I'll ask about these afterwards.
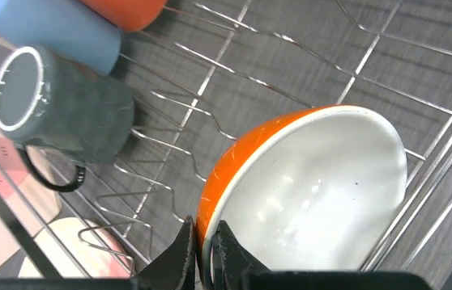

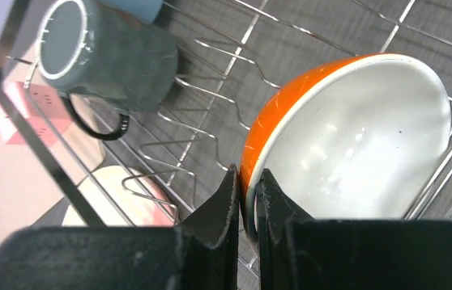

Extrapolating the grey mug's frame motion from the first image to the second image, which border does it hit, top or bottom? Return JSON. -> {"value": "top"}
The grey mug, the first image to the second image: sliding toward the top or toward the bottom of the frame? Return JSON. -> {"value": "toward the top"}
